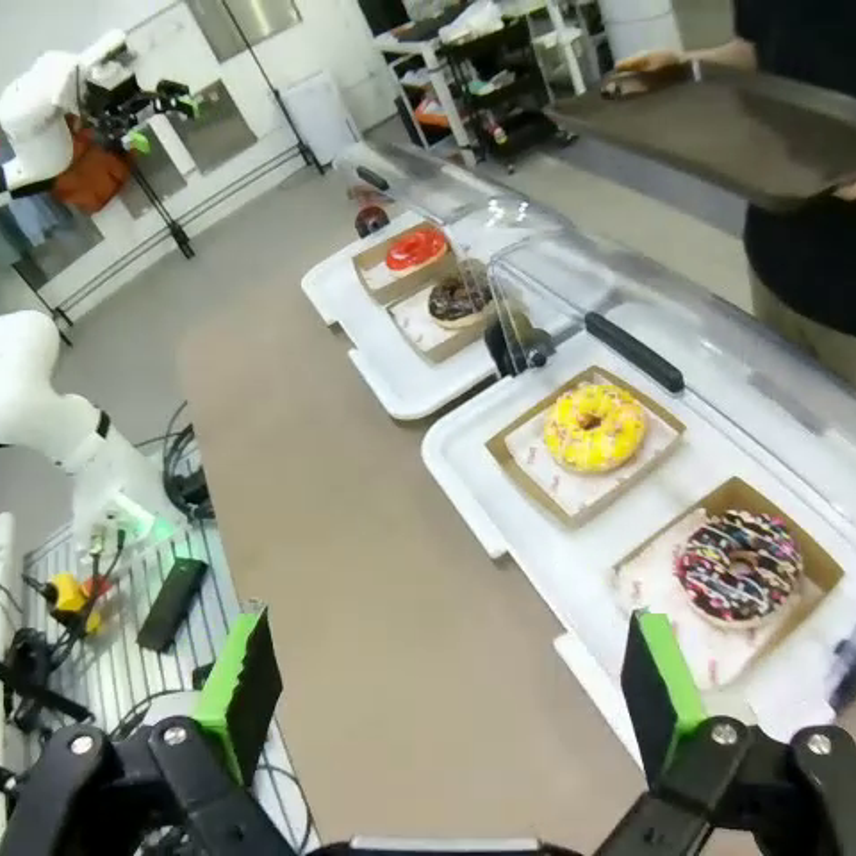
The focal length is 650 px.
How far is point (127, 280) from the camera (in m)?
4.112
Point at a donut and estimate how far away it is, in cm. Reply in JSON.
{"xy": [739, 566], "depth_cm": 42.6}
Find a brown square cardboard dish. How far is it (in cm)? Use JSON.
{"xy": [596, 375], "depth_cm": 62.1}
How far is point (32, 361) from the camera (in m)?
0.794
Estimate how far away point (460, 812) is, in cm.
42.5
